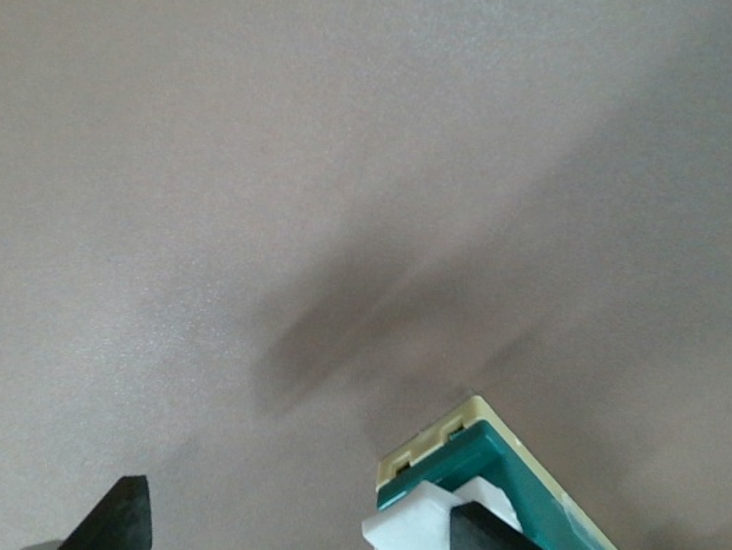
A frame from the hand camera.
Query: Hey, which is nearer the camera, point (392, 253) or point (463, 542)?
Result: point (463, 542)
